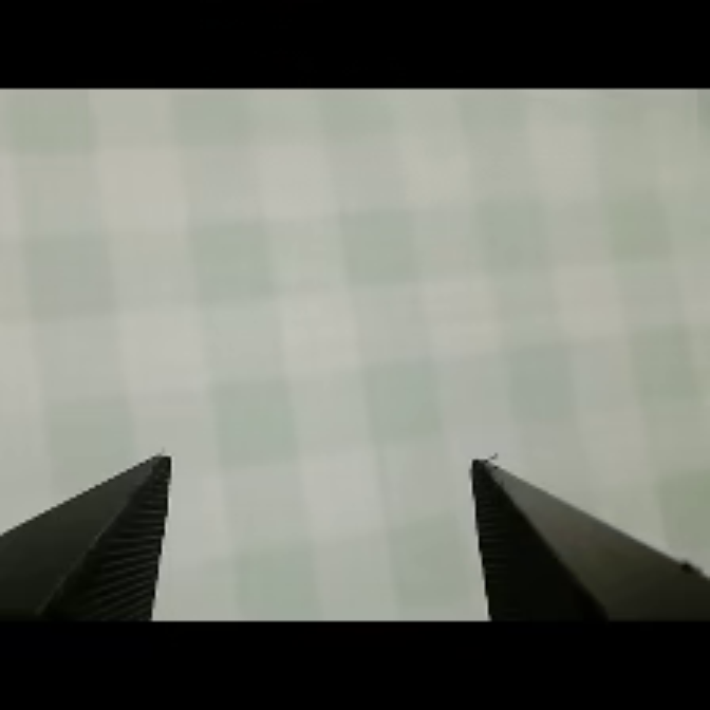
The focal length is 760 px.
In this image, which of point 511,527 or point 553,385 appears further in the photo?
point 553,385

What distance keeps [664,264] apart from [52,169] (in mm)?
330

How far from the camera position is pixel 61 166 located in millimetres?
367

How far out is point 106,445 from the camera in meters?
0.355

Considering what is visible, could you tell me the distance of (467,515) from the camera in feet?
1.273

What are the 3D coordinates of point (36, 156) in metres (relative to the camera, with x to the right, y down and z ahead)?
(-0.141, -0.101, 0.365)

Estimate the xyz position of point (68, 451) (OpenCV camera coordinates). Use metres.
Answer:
(-0.121, 0.039, 0.351)

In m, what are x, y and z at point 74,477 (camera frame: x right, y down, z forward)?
(-0.118, 0.051, 0.350)

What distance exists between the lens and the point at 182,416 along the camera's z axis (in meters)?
0.364

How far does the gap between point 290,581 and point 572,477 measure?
159 millimetres

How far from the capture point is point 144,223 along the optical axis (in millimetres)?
372

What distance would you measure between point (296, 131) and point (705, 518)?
303 mm

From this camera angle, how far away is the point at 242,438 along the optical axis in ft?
1.209

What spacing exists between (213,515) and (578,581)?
0.296 metres

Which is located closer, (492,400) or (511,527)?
(511,527)

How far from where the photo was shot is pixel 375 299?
1.287 feet

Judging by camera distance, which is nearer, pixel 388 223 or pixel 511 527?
pixel 511 527

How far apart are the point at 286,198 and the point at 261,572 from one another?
186mm

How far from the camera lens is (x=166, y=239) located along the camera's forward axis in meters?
0.373

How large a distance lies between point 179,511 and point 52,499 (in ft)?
0.188

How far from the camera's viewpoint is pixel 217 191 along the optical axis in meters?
0.381
